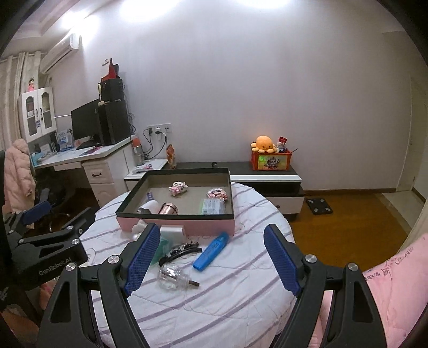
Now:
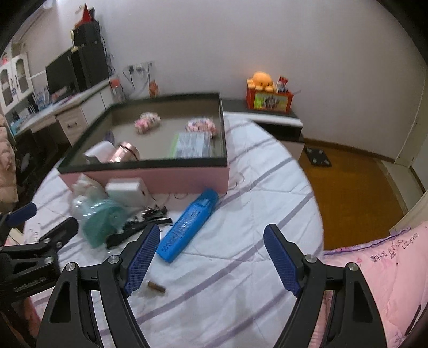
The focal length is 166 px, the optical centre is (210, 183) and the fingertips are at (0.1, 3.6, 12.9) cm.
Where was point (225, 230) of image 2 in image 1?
[233, 254]
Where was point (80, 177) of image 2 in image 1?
[140, 221]
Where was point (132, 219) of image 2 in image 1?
[176, 249]
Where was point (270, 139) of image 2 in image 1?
[263, 200]
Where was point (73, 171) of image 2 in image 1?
[130, 217]
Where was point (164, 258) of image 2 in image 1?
[197, 269]
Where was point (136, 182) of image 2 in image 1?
[180, 227]
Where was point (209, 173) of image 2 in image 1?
[223, 223]
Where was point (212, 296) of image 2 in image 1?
[225, 287]
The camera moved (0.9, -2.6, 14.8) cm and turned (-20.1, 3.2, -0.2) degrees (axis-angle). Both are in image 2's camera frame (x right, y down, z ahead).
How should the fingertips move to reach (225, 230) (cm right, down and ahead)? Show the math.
Same point in image 1: (233, 254)
Lens distortion: too large to triangulate
Estimated depth ≈ 17.8 cm
Right of the camera ≈ 1.7 cm
Down from the camera ≈ 5.2 cm
Offset = (right, down, depth) - fingertips = (1.7, 5.2, 17.8) - (0.1, 3.6, 12.9) = (1.6, 1.6, 4.9) cm
Between the fingers? no
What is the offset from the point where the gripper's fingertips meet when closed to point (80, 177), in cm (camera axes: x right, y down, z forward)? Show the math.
Same point in image 1: (140, 221)
Lens distortion: too large to triangulate
Estimated depth ≈ 18.0 cm
Right of the camera ≈ -18.3 cm
Down from the camera ≈ -0.9 cm
Offset = (right, down, depth) - fingertips = (-18.3, -0.9, 18.0) - (0.1, 3.6, 12.9) = (-18.4, -4.5, 5.1) cm
Between the fingers? no
